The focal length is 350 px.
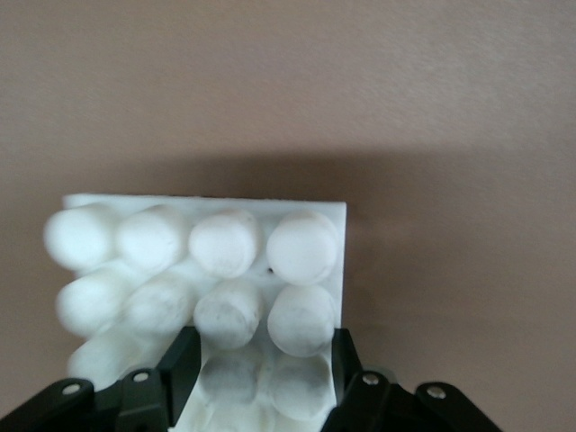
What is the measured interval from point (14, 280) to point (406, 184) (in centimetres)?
23.0

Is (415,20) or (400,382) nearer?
(415,20)

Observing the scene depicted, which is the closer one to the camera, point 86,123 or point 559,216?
point 559,216

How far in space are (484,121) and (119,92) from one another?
0.532ft

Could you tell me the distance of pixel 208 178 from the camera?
6.52 inches

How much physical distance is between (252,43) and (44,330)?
20.8 cm

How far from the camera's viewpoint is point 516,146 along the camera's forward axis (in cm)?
13.3

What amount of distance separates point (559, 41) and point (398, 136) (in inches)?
2.45

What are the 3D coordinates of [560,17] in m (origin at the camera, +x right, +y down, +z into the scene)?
(0.095, -0.070, 0.122)

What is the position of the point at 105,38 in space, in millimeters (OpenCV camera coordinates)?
(-86, -84, 161)

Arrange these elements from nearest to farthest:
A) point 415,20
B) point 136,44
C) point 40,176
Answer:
point 415,20
point 136,44
point 40,176

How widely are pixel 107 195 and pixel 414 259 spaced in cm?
13.7

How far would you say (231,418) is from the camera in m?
0.151

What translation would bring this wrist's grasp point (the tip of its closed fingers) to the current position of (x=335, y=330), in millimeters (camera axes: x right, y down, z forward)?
(30, -11, -15)

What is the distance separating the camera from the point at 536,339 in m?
0.147

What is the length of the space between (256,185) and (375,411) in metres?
0.103

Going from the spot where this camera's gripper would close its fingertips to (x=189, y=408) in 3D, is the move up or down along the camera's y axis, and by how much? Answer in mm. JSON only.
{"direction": "down", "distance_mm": 20}

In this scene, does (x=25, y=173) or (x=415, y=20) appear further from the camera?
(x=25, y=173)

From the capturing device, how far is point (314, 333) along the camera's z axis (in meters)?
0.135

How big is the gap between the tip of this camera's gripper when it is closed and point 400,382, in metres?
0.067

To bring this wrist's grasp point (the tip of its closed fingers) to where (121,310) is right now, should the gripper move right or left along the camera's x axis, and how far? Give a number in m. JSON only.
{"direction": "left", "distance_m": 0.062}

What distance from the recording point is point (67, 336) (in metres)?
0.209

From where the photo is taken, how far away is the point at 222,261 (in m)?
0.135

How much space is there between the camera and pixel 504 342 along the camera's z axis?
0.494 feet

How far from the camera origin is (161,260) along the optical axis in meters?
0.138

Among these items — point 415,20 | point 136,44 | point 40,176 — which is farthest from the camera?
point 40,176

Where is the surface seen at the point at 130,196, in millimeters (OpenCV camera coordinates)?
(-69, -9, 149)
